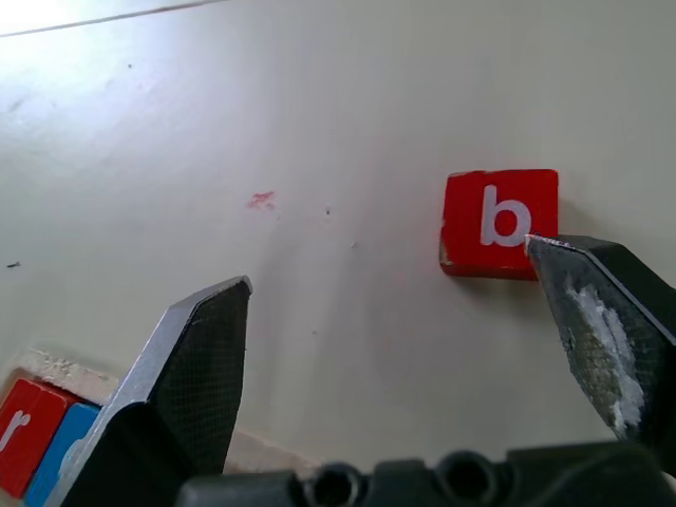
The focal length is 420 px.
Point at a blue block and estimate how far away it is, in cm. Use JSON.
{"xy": [78, 419], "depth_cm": 13.2}
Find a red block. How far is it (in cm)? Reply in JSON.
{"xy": [491, 208], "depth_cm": 11.5}
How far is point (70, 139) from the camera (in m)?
0.21
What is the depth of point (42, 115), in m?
0.23
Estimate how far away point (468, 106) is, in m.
0.15
